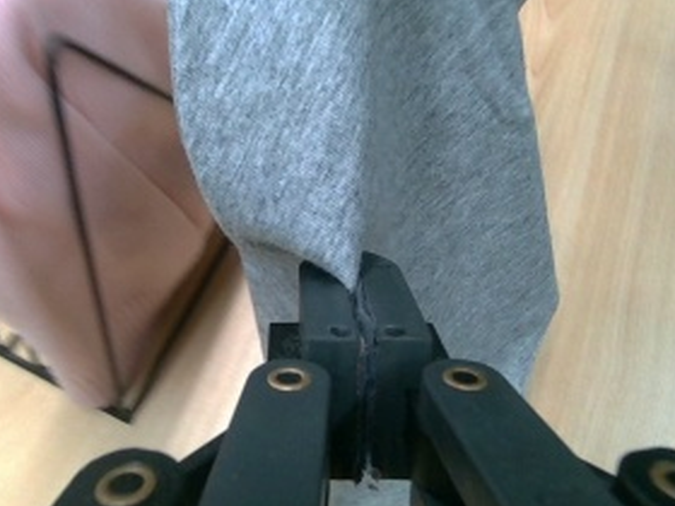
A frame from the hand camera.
Question: Is point [659, 345] in excess of 60 cm from the lens?
Answer: no

Question: Is point [485, 420] in excess of 10 cm from the lens?
Answer: no

Question: Is point [541, 263] in excess of 9.3 cm from the lens?
Answer: yes

Question: Is point [288, 138] in excess of 7 cm from the lens?
Answer: yes

Question: Is point [75, 302] in excess of 36 cm from the lens?
Answer: no

